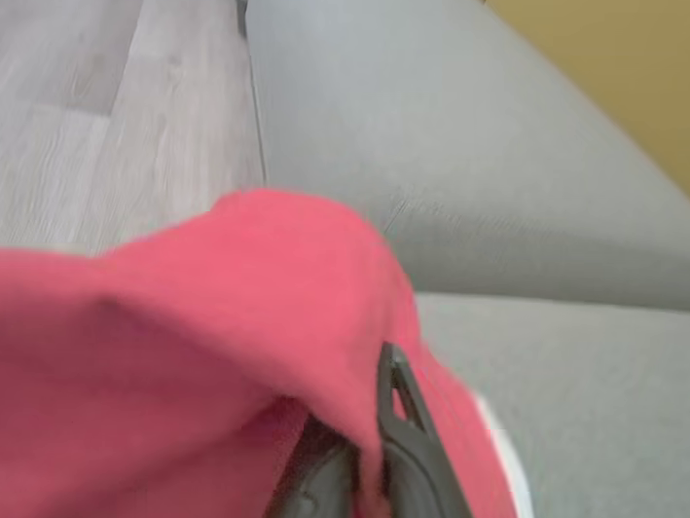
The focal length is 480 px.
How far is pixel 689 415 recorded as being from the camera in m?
0.32

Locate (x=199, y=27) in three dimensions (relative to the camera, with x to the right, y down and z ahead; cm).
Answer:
(-43.6, -69.2, 150.4)

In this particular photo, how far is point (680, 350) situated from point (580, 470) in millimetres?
206

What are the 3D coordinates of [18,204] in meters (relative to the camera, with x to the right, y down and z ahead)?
(-0.499, -0.082, 0.763)

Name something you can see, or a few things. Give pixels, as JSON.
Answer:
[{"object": "red fabric", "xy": [84, 397]}]

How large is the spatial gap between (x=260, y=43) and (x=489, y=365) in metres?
0.94

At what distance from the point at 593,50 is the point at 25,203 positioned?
108.2cm

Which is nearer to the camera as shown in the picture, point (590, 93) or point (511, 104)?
point (511, 104)

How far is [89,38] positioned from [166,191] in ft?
2.02

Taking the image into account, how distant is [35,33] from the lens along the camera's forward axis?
1.16 meters

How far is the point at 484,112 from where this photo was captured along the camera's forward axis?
624 mm

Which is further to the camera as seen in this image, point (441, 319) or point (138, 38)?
point (138, 38)

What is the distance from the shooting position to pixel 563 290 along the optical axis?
53.9 centimetres

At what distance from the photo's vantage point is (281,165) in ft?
2.26

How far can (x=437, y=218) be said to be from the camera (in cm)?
45.5

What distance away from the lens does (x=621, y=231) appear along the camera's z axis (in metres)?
0.55

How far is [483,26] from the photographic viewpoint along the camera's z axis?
98.5 cm

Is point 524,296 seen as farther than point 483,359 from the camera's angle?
Yes
